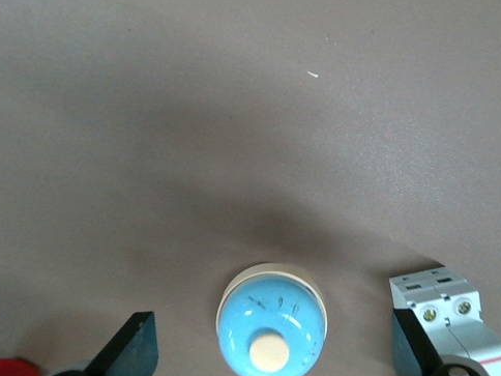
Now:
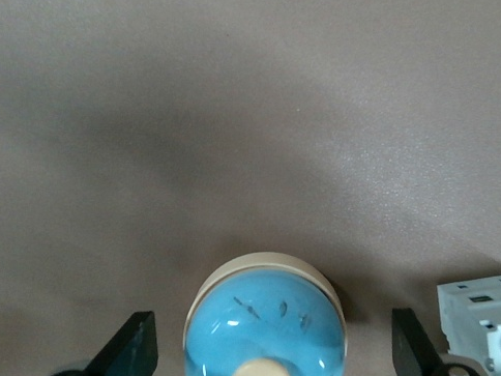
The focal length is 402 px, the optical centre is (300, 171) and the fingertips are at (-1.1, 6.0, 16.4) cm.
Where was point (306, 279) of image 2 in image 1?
[296, 280]
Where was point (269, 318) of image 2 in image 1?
[272, 308]
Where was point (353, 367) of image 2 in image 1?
[331, 337]
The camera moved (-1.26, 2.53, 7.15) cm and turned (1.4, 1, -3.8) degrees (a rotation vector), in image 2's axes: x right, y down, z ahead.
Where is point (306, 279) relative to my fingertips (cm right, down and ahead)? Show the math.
Match in image 1: (296, 280)
Lens distortion: small
With the camera's turn undone = (296, 280) rotated by (-1.4, -1, 3.8) degrees = (281, 290)
Shift in x = 281 - 306 = -25 px
Pixels from centre = 281 - 300 = -19 px
Depth = (focal length × move right - pixels from centre × move ahead) / shift = (402 × (-1.26) - (-19) × 7.15) / (-25) = (-506.52 - (-135.85)) / (-25) = -370.67 / (-25) = 14.8 cm
Right of the camera = (x - centre x) × depth / focal length = (306 - 300) × 14.8 / 402 = 0.2 cm
Down from the camera = (y - centre y) × depth / focal length = (279 - 171) × 14.8 / 402 = 4.0 cm
Offset = (right, down, depth) - fingertips = (0.2, 4.0, 14.8) - (-1.1, 6.0, 16.4) = (1.3, -2.0, -1.6) cm
Would the fingertips close on that exact spot? no
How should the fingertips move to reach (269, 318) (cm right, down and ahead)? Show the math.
Match in image 1: (272, 308)
Lens distortion: small
With the camera's turn undone = (272, 308) rotated by (-1.4, -1, 3.8) degrees = (255, 317)
Shift in x = 255 - 269 = -14 px
Pixels from centre = 255 - 300 = -45 px
Depth = (focal length × move right - pixels from centre × move ahead) / shift = (402 × (-1.26) - (-45) × 7.15) / (-14) = (-506.52 - (-321.75)) / (-14) = -184.77 / (-14) = 13.2 cm
Right of the camera = (x - centre x) × depth / focal length = (269 - 300) × 13.2 / 402 = -1.0 cm
Down from the camera = (y - centre y) × depth / focal length = (318 - 171) × 13.2 / 402 = 4.8 cm
Offset = (right, down, depth) - fingertips = (-1.0, 4.8, 13.2) - (-1.1, 6.0, 16.4) = (0.1, -1.2, -3.2) cm
Would the fingertips close on that exact spot? maybe
